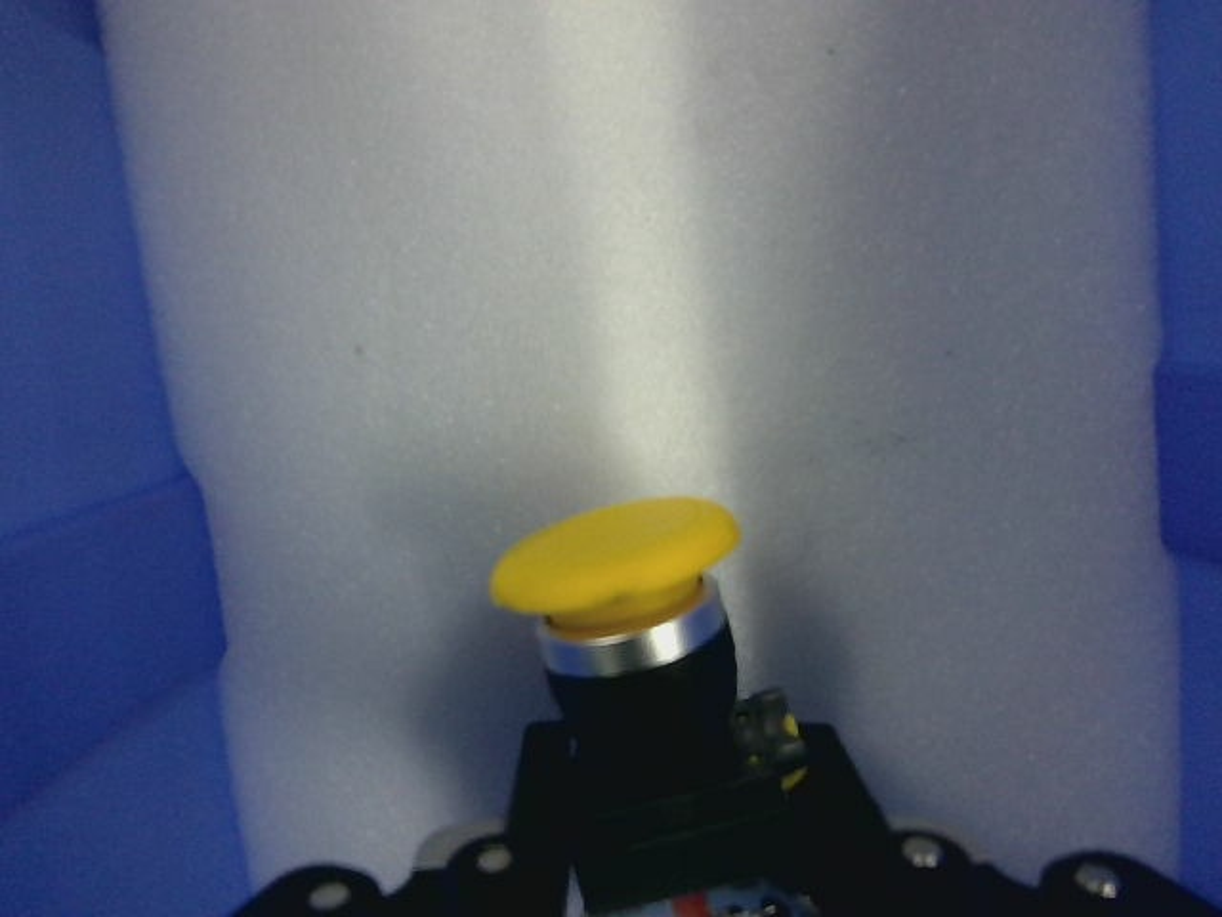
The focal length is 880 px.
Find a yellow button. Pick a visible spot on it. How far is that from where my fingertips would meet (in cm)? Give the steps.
Where the fingertips would meet: pixel (682, 784), depth ~ 16.0 cm
Yellow button: pixel (608, 568), depth ~ 13.6 cm
Ahead = object depth - fingertip depth = 13.6 - 16.0 = -2.4 cm
Right of the fingertips ~ -1.3 cm
Down from the fingertips ~ -4.2 cm
Straight-line distance = sqrt(ahead**2 + right**2 + down**2) = sqrt((-2.4)**2 + (-1.3)**2 + (-4.2)**2) = 5.0 cm
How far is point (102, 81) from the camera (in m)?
0.15
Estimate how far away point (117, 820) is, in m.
0.13
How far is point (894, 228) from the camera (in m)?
0.16
